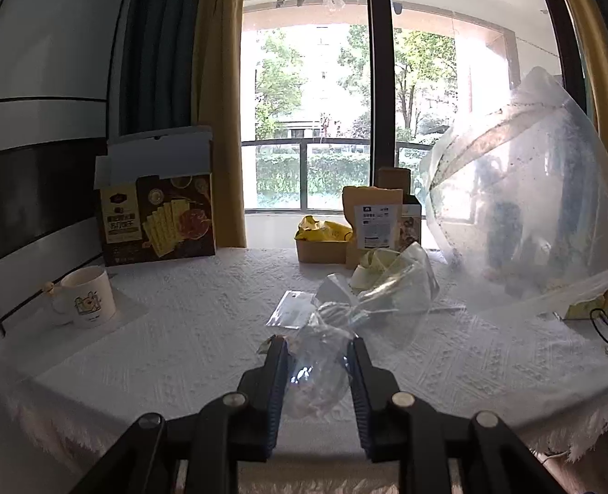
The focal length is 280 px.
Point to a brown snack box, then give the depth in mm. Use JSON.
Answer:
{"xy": [158, 217], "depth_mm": 652}

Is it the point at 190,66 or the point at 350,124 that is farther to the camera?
the point at 350,124

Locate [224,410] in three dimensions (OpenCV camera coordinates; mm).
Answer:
(-24, 47, 71)

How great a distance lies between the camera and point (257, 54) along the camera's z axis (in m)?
2.014

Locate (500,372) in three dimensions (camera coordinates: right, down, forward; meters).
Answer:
(0.254, 0.156, 0.274)

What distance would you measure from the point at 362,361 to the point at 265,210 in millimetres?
2489

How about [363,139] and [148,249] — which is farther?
[363,139]

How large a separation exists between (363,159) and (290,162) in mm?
622

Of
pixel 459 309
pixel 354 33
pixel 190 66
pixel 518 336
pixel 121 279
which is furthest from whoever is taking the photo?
pixel 354 33

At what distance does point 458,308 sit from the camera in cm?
43.6

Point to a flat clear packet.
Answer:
[292, 309]

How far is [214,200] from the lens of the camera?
2.556ft

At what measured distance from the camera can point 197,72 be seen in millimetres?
661

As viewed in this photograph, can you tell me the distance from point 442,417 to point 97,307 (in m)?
0.509

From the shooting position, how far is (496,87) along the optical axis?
5.856ft

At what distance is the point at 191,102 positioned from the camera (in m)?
0.694

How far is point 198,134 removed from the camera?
68.7 centimetres

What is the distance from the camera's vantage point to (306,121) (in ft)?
7.408

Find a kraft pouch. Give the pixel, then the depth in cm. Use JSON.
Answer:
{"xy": [372, 224], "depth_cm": 59.1}

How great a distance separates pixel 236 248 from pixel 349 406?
59.3cm

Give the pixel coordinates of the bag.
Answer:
(526, 208)

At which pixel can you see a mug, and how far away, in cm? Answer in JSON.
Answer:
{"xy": [87, 297], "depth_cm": 36.6}
